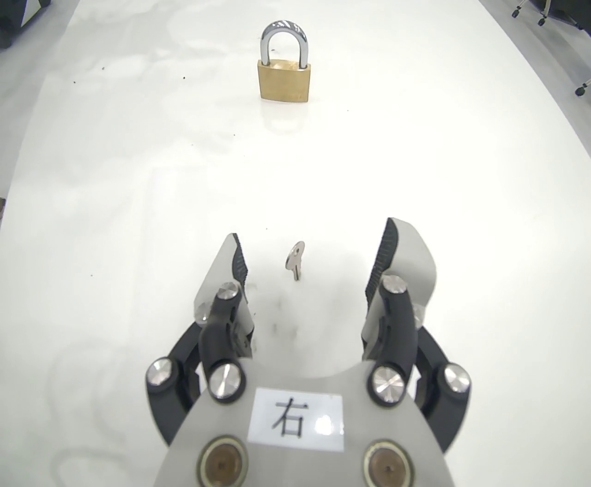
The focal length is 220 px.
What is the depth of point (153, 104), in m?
0.20
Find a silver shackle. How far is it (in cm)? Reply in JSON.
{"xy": [280, 26], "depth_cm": 15.1}
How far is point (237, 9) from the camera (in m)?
0.25
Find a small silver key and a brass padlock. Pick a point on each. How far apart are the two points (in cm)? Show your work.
Small silver key: pixel (294, 268), depth ≈ 15.0 cm
Brass padlock: pixel (284, 80), depth ≈ 19.0 cm
Gap across the image ≈ 15.8 cm
Depth gap = 19.0 − 15.0 = 4.0 cm
Distance = √(gap across the image² + depth gap²) = √(15.8² + 4.0²) = 16.3 cm
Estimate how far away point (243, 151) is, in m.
0.19
